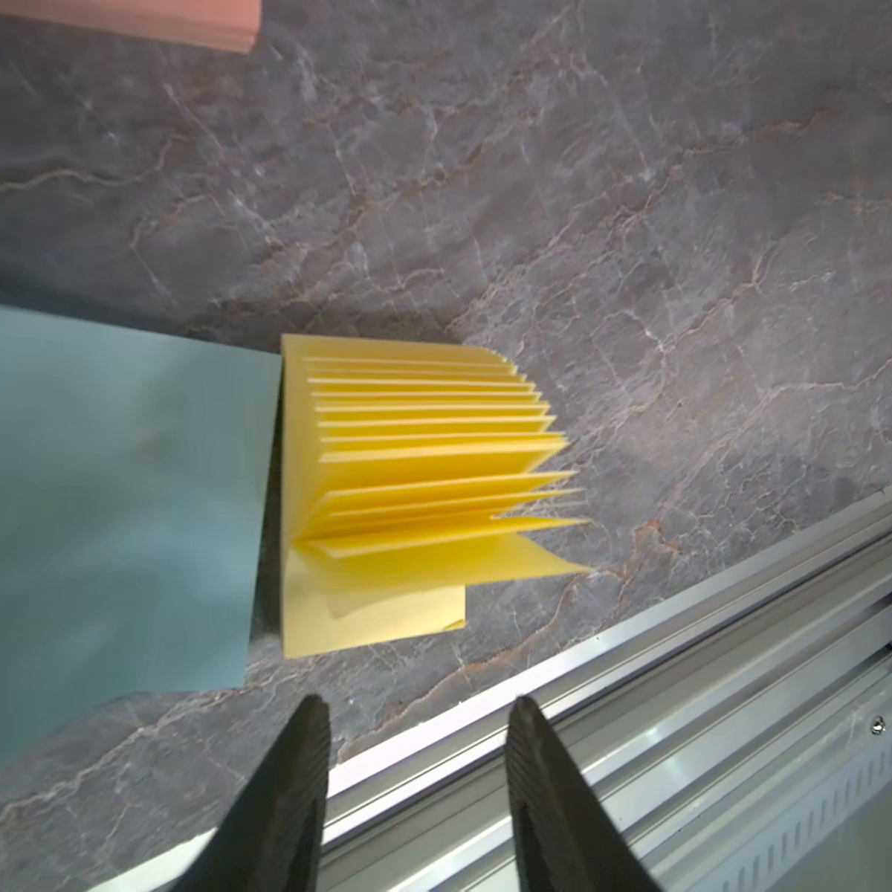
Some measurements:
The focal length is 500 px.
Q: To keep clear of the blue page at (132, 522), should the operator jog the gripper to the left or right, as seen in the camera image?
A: right
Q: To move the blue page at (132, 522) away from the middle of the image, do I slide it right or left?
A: left
